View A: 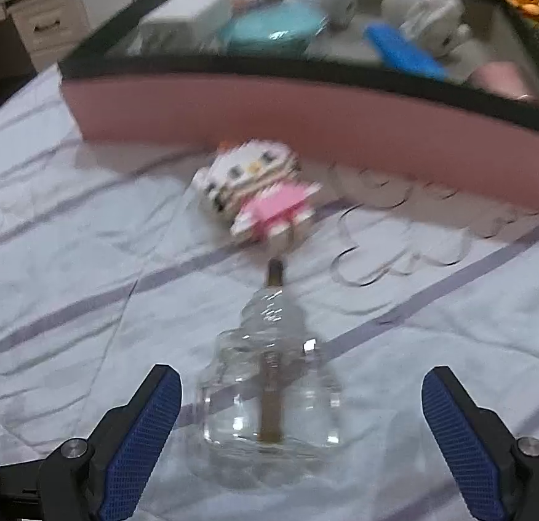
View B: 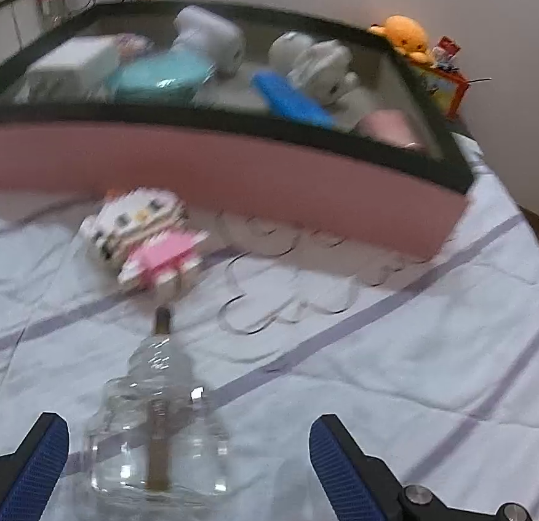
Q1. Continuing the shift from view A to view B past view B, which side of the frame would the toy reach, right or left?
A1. left

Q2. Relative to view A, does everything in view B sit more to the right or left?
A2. left

